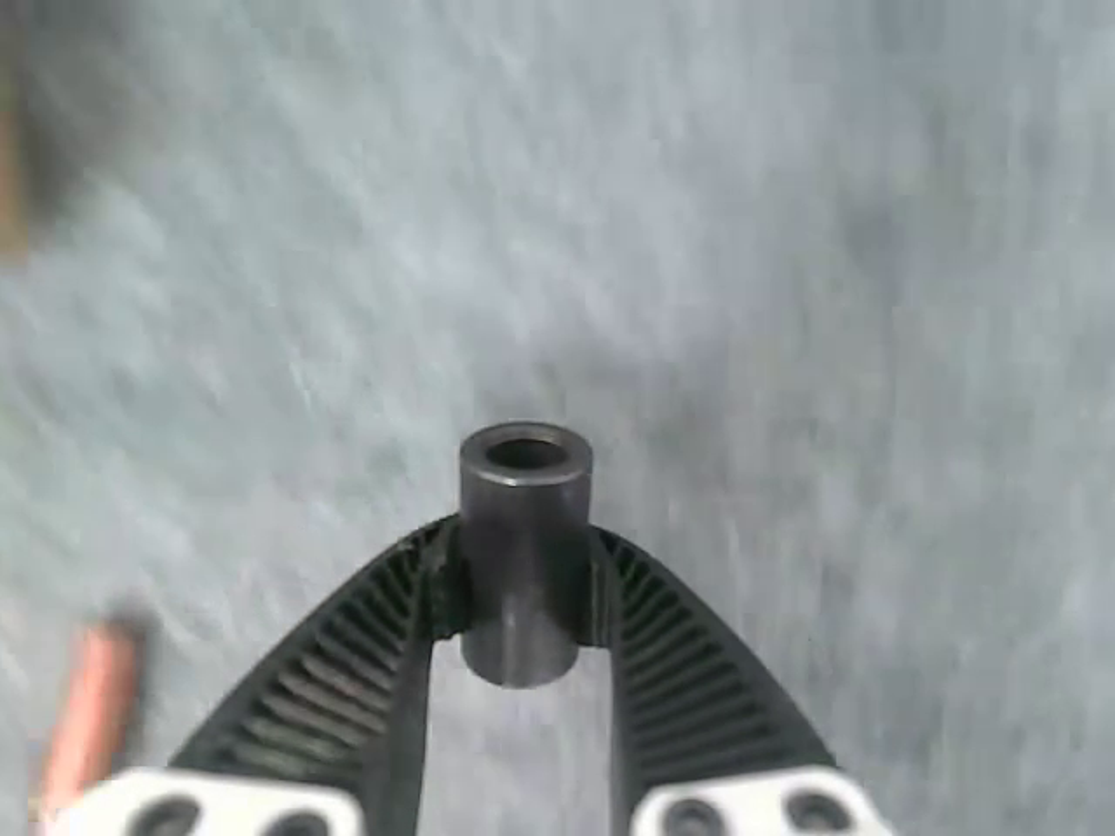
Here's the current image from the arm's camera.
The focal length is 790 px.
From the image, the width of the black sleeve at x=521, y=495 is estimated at 2cm.
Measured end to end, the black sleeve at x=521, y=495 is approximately 4cm.
